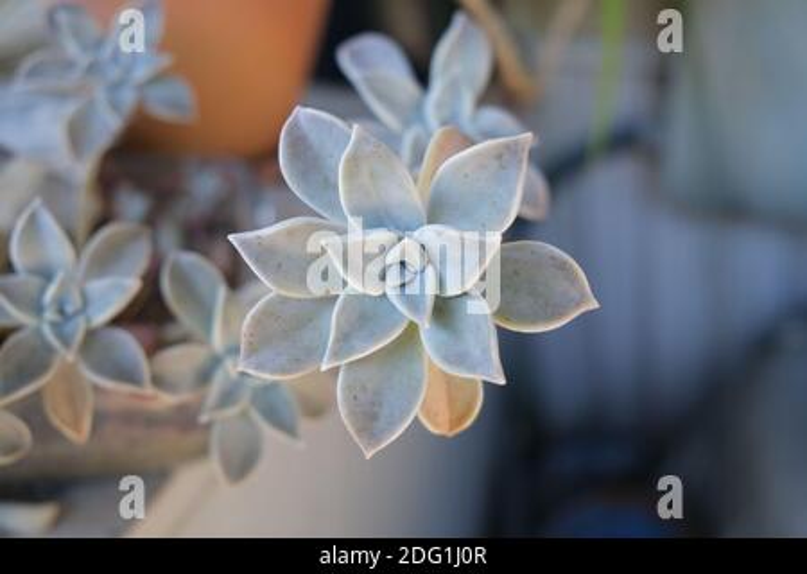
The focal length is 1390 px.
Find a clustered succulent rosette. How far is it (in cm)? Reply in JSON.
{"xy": [411, 284], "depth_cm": 35.1}
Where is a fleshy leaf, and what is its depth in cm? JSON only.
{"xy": [382, 391], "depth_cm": 35.1}
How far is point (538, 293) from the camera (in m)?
0.35
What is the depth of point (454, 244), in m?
0.34
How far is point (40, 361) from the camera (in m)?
0.42
